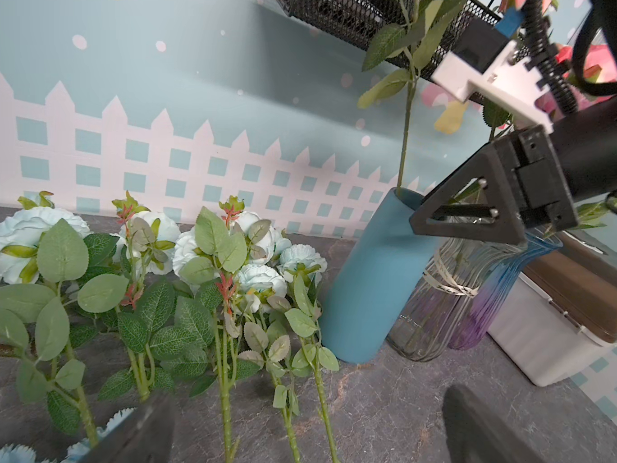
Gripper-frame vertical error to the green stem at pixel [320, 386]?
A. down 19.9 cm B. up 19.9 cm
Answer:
A.
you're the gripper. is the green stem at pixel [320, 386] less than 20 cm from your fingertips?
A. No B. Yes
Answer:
A.
